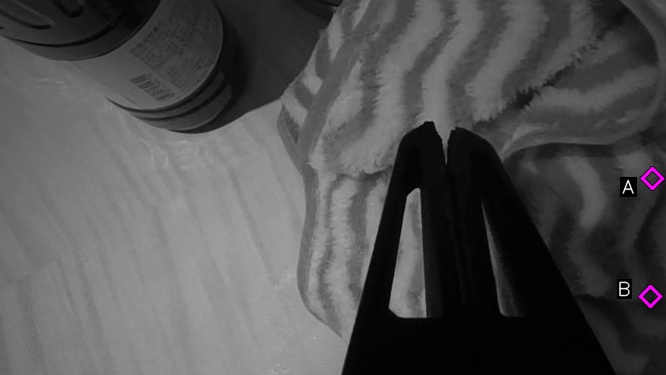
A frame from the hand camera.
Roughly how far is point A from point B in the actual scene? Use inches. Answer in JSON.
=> {"value_in": 1.5}
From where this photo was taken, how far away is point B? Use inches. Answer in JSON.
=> {"value_in": 6.5}
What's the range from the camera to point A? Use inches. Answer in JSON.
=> {"value_in": 6.1}
